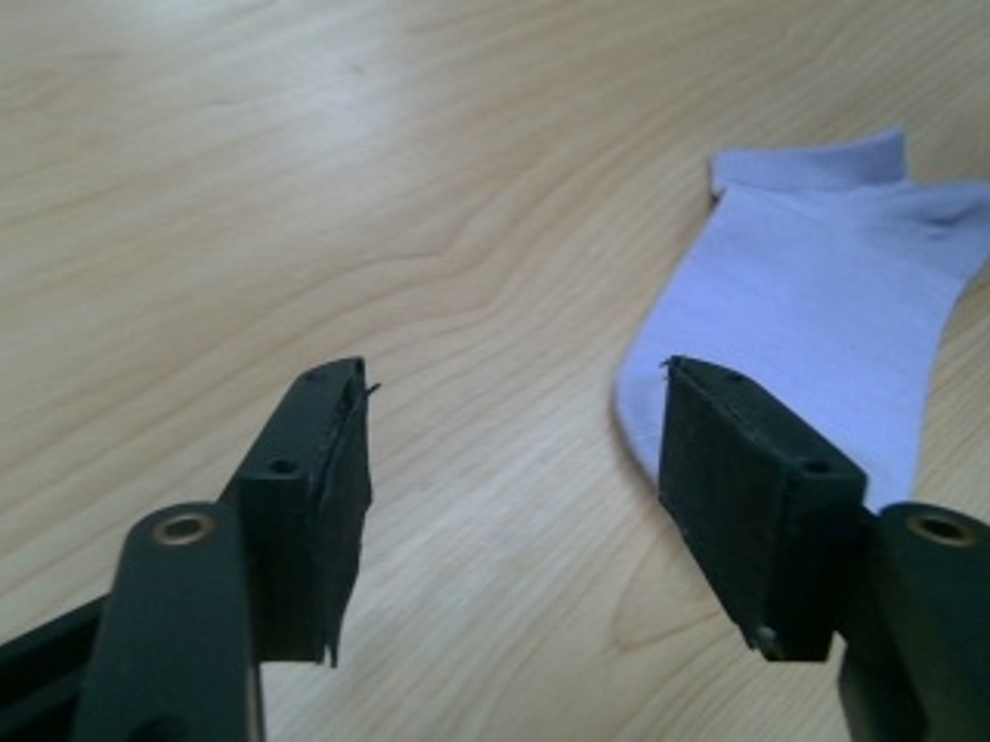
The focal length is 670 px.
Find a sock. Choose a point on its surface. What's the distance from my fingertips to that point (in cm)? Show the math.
Where the fingertips would meet: pixel (503, 416), depth ≈ 11.4 cm
Sock: pixel (839, 255), depth ≈ 22.6 cm
Ahead = object depth − fingertip depth = 22.6 − 11.4 = 11.2 cm
Right of the fingertips ≈ 12.4 cm
Down from the fingertips ≈ -4.7 cm
Total distance = √(ahead² + right² + down²) = √(11.2² + 12.4² + (-4.7)²) = 17.4 cm
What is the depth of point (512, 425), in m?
0.185
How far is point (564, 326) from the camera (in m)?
0.205
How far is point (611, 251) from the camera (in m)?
0.223
